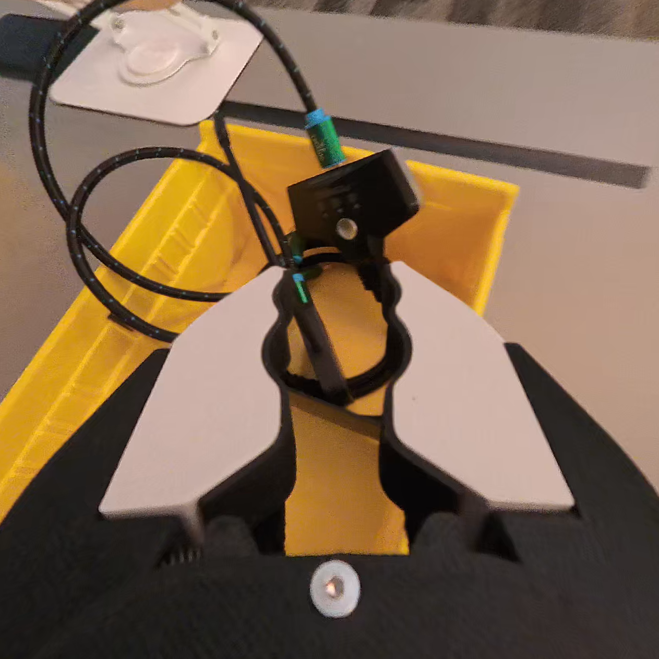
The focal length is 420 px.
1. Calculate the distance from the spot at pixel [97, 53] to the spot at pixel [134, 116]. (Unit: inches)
5.6
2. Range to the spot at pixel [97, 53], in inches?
19.6
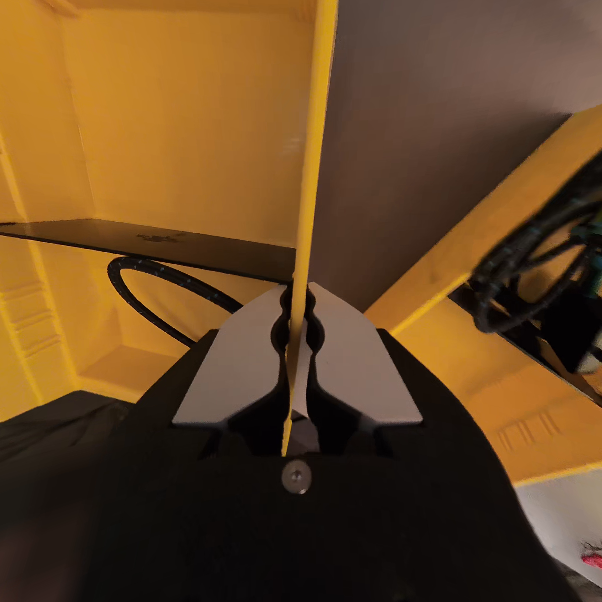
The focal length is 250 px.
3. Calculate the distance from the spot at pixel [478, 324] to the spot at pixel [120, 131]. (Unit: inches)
11.1
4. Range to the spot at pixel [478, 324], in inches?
6.7
